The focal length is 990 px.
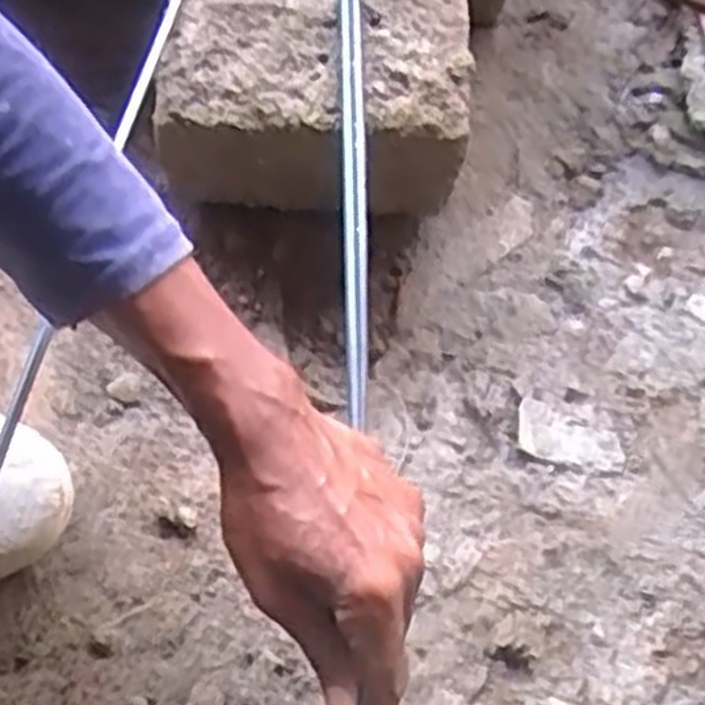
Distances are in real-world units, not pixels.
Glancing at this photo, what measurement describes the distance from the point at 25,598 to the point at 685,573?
1.240ft

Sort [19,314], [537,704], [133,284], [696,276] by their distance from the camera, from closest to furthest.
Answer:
[133,284], [537,704], [19,314], [696,276]

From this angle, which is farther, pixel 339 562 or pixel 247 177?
pixel 247 177

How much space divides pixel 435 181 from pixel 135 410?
0.251 meters

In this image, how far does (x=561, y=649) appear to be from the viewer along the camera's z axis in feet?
1.881

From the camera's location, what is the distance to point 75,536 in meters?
0.577

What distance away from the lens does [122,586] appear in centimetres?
57.3

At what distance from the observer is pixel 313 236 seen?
704mm

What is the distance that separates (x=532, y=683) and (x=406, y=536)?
6.50 inches

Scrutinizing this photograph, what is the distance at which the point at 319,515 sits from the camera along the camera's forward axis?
1.449ft

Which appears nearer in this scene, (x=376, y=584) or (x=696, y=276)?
(x=376, y=584)

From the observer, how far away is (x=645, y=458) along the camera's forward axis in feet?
2.072

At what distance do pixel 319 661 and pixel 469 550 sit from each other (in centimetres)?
18.1

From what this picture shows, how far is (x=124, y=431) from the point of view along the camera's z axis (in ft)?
2.032

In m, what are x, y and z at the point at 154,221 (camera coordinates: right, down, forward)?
(-0.089, -0.059, 0.438)

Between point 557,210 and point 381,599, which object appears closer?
point 381,599

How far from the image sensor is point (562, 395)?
0.651 m

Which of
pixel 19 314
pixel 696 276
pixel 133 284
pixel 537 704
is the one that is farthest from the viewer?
pixel 696 276

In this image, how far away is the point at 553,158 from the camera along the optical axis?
0.751 metres

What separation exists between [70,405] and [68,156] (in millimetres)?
237

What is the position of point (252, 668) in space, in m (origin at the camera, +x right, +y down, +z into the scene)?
(-0.057, 0.180, 0.563)

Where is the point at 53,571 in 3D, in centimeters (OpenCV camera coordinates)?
(-17.3, 12.7, 56.4)

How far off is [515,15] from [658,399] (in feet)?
1.188
